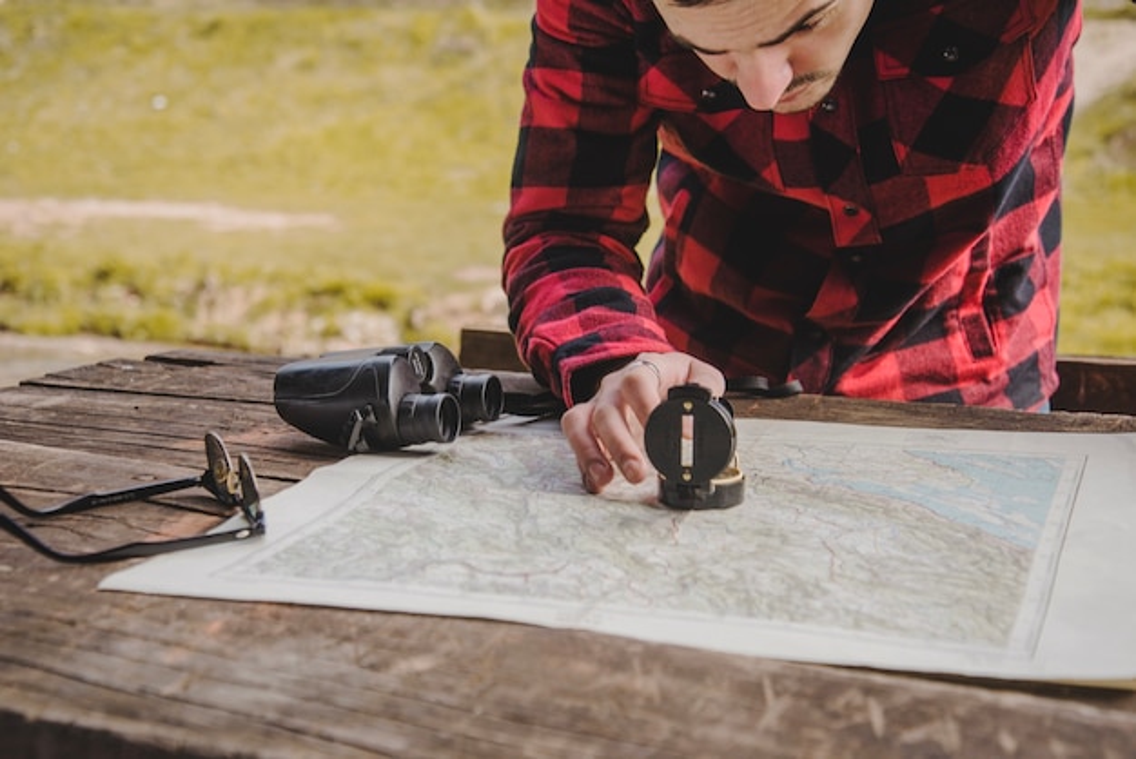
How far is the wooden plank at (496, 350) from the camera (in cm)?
145.0
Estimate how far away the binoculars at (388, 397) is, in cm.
91.6
